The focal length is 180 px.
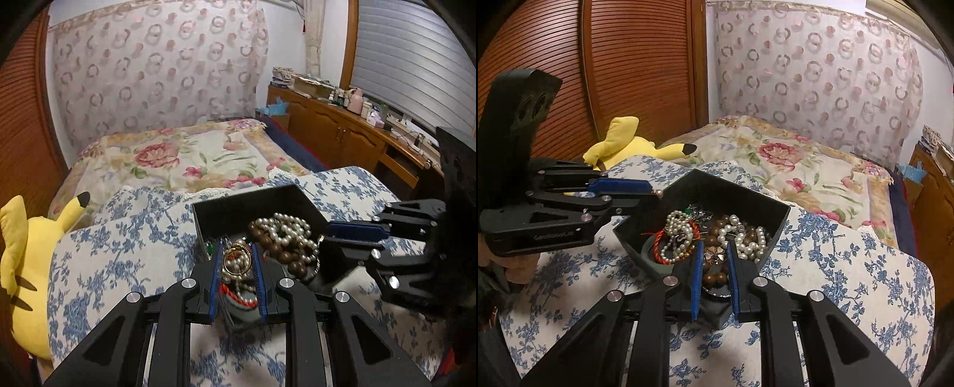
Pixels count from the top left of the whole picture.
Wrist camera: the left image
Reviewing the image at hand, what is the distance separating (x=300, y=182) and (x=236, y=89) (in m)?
1.875

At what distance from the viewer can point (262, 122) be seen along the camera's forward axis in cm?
133.1

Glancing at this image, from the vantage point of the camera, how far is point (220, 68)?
60.17 inches

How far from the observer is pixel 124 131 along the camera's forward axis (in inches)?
61.08

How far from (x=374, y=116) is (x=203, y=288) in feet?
5.176

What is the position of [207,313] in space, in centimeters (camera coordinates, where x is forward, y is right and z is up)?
(6.6, -1.3, -4.6)

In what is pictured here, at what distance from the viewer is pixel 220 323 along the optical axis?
0.485 ft

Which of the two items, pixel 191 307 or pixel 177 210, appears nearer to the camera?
pixel 191 307

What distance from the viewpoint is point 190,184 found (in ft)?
2.355

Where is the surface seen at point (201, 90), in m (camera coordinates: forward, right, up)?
(1.632, -0.375, 1.172)

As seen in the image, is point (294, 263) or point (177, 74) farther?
point (177, 74)

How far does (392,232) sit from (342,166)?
143.3 cm

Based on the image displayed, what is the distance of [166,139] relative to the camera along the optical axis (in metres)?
1.047

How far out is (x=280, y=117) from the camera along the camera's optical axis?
165.2 centimetres

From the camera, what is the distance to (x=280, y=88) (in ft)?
5.640

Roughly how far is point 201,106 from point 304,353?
206.8cm

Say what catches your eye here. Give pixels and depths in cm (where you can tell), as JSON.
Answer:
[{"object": "flowered bedspread", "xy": [184, 157], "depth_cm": 89.7}, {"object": "gold ring", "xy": [237, 262]}, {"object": "blue-flowered cover", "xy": [118, 253], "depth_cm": 19.0}, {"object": "open black box", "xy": [246, 208], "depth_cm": 21.0}, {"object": "cluttered wooden cabinet", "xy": [341, 128], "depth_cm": 121.2}, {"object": "yellow plush toy", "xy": [27, 262]}]

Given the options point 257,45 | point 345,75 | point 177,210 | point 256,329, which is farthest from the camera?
point 257,45
